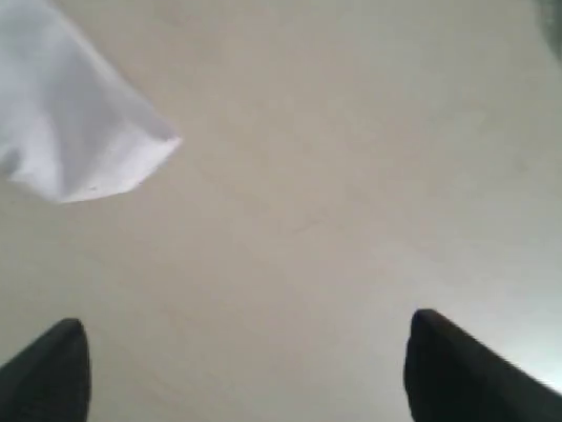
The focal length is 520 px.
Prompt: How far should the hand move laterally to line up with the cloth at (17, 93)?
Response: Left by 9.3 centimetres

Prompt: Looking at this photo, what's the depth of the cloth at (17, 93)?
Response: About 21.2 centimetres

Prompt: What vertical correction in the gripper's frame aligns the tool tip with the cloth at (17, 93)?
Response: Up by 4.3 centimetres

